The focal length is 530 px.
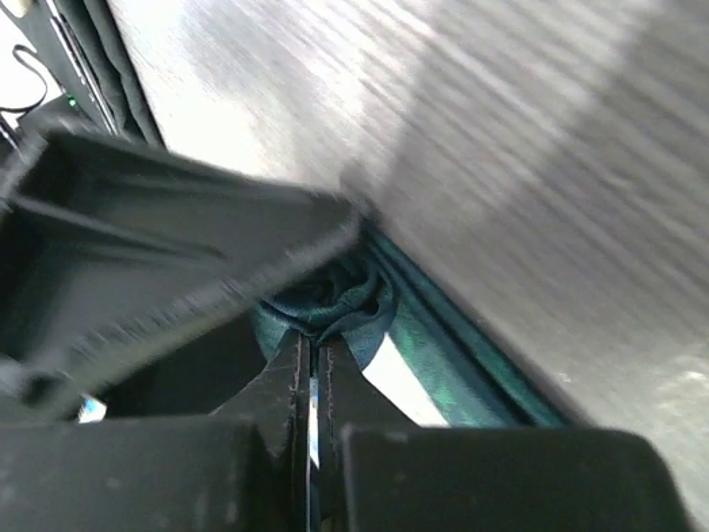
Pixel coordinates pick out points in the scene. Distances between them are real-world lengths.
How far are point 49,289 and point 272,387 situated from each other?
6.4 cm

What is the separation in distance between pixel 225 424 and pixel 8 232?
10.9 centimetres

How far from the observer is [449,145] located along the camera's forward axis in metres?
0.097

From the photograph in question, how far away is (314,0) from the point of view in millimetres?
104

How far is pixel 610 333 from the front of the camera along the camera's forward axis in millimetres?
91

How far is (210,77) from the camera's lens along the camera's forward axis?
180mm

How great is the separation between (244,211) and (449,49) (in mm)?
67

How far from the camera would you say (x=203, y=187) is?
134mm

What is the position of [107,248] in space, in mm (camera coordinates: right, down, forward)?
(-60, -4, 125)

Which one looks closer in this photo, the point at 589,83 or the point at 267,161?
the point at 589,83

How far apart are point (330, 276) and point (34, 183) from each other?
0.079m

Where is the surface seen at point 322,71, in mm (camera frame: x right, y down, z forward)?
(-7, -43, 117)

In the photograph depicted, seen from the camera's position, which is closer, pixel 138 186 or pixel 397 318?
pixel 138 186

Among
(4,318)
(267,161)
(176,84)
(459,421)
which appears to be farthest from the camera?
(176,84)

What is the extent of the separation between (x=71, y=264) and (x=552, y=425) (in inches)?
4.70

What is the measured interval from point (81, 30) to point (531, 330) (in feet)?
0.821

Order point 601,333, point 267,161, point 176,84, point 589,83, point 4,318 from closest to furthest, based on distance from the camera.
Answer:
point 589,83, point 601,333, point 4,318, point 267,161, point 176,84

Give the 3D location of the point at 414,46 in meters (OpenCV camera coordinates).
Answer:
(0.010, -0.036, 0.089)

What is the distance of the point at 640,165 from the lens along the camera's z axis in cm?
6.8

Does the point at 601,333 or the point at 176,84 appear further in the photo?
the point at 176,84

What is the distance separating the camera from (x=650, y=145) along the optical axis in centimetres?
6.5

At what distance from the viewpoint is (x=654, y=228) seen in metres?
0.072

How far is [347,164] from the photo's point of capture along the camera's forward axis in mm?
135
